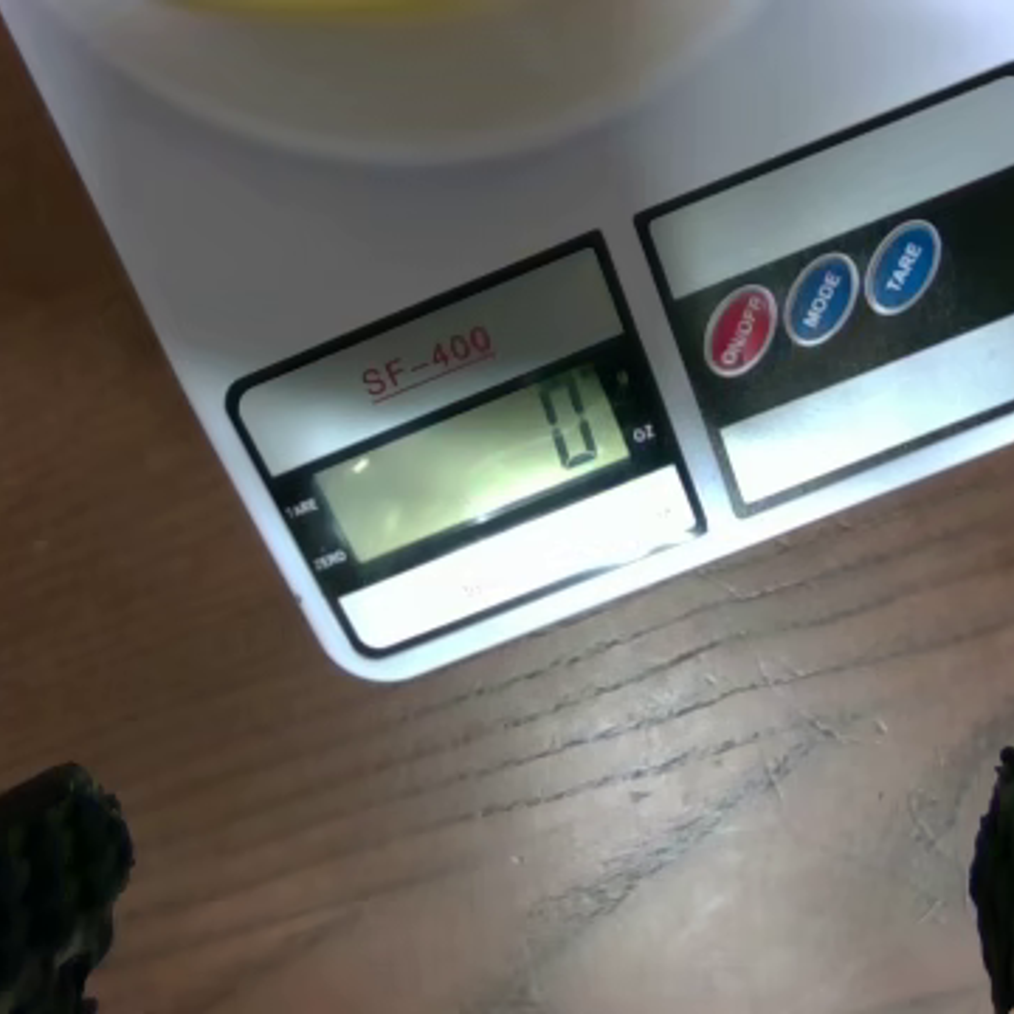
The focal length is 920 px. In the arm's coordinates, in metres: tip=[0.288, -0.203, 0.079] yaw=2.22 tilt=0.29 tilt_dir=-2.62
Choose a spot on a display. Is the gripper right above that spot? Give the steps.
Display: pixel (539, 437)
Going straight down, the gripper lands at: (534, 623)
Error right in the picture ≈ 0.001 m
Error up in the picture ≈ 0.034 m
Picture right, in the arm's axes = (cos(yaw), sin(yaw)) = (cos(2.22), sin(2.22)) = (-0.605, 0.797)
Picture up, in the arm's axes = (-sin(yaw), cos(yaw)) = (-0.797, -0.605)
Move = error right * picture right + error up * picture up = 0.001 * (-0.605, 0.797) + 0.034 * (-0.797, -0.605) = (-0.028, -0.020) m
Goal = tip + move = (0.288, -0.203) + (-0.028, -0.020) = (0.260, -0.223) m
Distance to move = sqrt((-0.028)^2 + (-0.020)^2) = 0.034 m
Lined up (within 0.02 m)? 0.034 >= 0.02, so no
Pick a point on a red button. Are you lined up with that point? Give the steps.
Red button: pixel (739, 328)
Going straight down, the gripper lands at: (534, 623)
Error right in the picture ≈ 0.034 m
Error up in the picture ≈ 0.053 m
Picture right, in the arm's axes = (cos(yaw), sin(yaw)) = (cos(2.22), sin(2.22)) = (-0.605, 0.797)
Picture up, in the arm's axes = (-sin(yaw), cos(yaw)) = (-0.797, -0.605)
Move = error right * picture right + error up * picture up = 0.034 * (-0.605, 0.797) + 0.053 * (-0.797, -0.605) = (-0.063, -0.005) m
Goal = tip + move = (0.288, -0.203) + (-0.063, -0.005) = (0.225, -0.208) m
Distance to move = sqrt((-0.063)^2 + (-0.005)^2) = 0.063 m
Lined up (within 0.02 m)? 0.063 >= 0.02, so no
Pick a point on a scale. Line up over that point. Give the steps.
Scale: pixel (578, 333)
Going straight down, the gripper lands at: (534, 623)
Error right in the picture ≈ 0.007 m
Error up in the picture ≈ 0.052 m
Picture right, in the arm's axes = (cos(yaw), sin(yaw)) = (cos(2.22), sin(2.22)) = (-0.605, 0.797)
Picture up, in the arm's axes = (-sin(yaw), cos(yaw)) = (-0.797, -0.605)
Move = error right * picture right + error up * picture up = 0.007 * (-0.605, 0.797) + 0.052 * (-0.797, -0.605) = (-0.046, -0.026) m
Goal = tip + move = (0.288, -0.203) + (-0.046, -0.026) = (0.242, -0.229) m
Distance to move = sqrt((-0.046)^2 + (-0.026)^2) = 0.053 m
Already lined up (within 0.02 m)? 0.053 >= 0.02, so no
